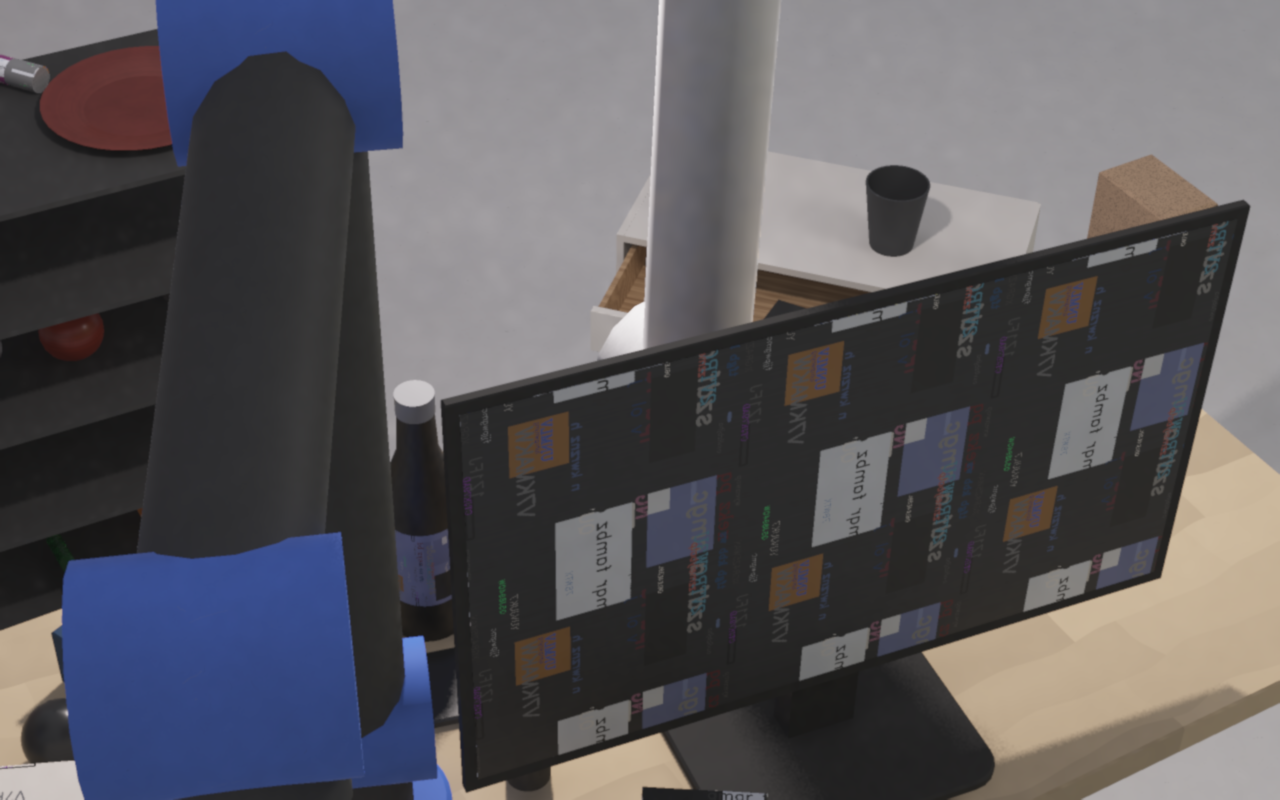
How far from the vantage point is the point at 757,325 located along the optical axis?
4.364ft

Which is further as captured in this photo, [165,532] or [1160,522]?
[1160,522]

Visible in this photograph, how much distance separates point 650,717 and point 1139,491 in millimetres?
398

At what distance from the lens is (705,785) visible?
5.189ft

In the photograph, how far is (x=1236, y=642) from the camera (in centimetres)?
171.5

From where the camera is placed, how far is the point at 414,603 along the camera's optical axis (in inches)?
65.93

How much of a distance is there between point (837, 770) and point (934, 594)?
15.3 cm

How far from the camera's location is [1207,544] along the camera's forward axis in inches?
70.89

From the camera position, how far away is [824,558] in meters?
1.49

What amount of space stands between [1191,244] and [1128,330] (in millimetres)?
73

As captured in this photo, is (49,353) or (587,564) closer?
(587,564)

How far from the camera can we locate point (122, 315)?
2.75m

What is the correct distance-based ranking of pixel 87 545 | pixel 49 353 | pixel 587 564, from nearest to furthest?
pixel 587 564 < pixel 49 353 < pixel 87 545

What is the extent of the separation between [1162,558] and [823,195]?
4.900 ft

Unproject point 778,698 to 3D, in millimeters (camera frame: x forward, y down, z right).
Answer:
(1615, 224, 104)

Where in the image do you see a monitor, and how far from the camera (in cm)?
[824,515], 146.1 cm

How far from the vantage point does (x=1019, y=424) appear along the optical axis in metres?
1.48

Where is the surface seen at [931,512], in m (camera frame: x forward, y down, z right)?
(1.504, 0.079, 0.204)
